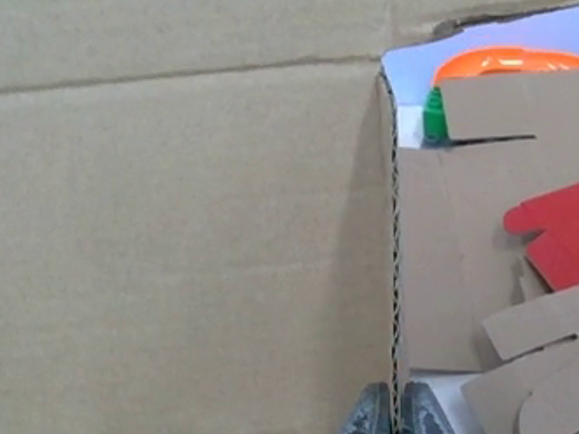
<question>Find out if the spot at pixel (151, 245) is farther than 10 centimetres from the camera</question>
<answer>Yes</answer>
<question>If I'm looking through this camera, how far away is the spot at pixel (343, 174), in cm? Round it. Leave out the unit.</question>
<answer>17</answer>
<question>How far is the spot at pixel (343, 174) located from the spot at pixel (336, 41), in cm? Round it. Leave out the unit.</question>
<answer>3</answer>
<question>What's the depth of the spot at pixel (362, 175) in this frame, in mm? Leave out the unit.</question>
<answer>170</answer>
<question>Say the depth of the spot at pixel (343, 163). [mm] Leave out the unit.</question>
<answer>170</answer>
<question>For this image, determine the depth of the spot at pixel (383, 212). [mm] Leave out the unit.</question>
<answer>170</answer>
